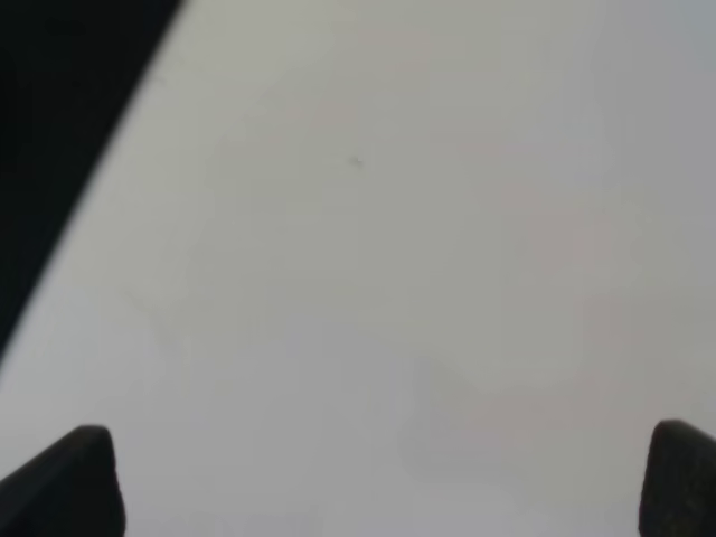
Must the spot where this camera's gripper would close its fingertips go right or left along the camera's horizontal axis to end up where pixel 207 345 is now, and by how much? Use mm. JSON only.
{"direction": "left", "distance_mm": 83}

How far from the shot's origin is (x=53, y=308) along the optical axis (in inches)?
13.77

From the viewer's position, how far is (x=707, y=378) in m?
0.395

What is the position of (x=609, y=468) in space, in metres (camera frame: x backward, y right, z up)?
(-0.385, 0.143, -0.110)

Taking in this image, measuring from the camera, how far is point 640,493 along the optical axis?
38.6 cm

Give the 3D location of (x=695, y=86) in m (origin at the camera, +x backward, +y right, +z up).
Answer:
(-0.401, 0.200, 0.110)

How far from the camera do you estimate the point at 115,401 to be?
35.2 cm

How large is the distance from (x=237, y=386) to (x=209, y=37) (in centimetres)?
18.8

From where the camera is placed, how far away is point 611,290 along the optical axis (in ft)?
1.277

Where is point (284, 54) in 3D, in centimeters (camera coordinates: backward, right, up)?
(-37.0, -3.9, 11.9)

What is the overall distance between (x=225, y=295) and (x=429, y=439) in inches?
5.36

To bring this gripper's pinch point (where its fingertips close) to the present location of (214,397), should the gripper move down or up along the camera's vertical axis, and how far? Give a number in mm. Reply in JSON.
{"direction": "down", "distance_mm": 35}

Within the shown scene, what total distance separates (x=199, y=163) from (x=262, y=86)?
0.054m

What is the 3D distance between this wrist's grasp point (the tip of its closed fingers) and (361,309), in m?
0.251

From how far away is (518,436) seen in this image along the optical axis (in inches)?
14.92

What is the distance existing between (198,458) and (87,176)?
15.8 cm

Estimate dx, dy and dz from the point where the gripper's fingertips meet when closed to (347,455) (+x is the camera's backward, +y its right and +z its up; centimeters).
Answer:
(-24.7, -0.9, -6.8)

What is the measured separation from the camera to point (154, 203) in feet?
1.175

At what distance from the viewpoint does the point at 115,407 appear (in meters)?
0.352

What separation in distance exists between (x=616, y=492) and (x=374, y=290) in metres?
0.179

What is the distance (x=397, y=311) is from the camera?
373mm

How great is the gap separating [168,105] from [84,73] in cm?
4.5
